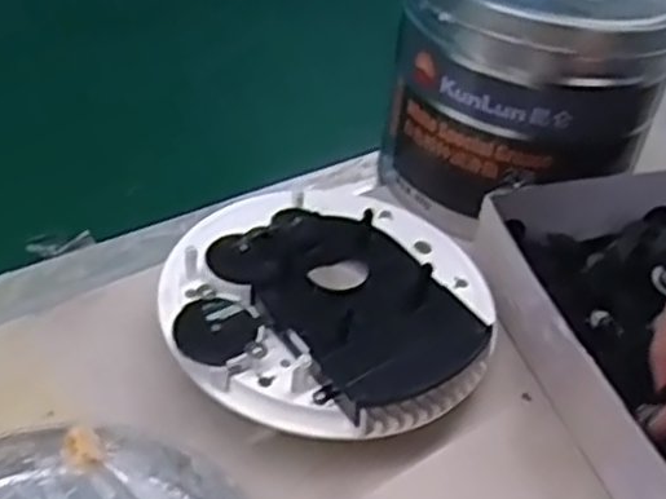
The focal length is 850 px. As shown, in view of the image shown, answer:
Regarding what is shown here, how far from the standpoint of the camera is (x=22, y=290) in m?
0.35

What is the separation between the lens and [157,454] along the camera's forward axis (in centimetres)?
27.5

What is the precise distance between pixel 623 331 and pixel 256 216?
152 millimetres

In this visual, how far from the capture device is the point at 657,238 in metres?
0.38

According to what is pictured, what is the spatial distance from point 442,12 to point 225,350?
16.8cm

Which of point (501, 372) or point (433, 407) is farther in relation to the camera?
point (501, 372)

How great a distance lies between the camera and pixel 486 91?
35.5 centimetres

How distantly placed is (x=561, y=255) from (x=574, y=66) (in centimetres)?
8.6

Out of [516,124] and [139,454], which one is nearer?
[139,454]

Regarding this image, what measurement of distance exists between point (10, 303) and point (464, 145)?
20.0 centimetres

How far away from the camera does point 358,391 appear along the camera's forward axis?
10.98 inches

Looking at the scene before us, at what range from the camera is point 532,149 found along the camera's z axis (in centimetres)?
36.3

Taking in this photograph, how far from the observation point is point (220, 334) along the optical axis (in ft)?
0.96

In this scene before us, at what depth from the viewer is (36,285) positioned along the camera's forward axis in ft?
1.17

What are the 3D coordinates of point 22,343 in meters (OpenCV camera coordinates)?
(-0.116, 0.035, 0.324)

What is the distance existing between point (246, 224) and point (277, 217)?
1.2 centimetres

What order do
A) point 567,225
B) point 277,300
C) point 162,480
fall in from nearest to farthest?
1. point 162,480
2. point 277,300
3. point 567,225

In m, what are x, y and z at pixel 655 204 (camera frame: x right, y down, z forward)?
(0.154, -0.021, 0.398)

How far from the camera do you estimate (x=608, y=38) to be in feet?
1.10

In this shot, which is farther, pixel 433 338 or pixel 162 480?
pixel 433 338

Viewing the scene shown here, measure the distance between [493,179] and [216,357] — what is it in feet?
0.52

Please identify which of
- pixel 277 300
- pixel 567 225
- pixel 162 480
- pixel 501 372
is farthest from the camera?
pixel 567 225

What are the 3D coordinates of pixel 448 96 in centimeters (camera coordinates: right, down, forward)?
(5.0, -6.6, 36.6)
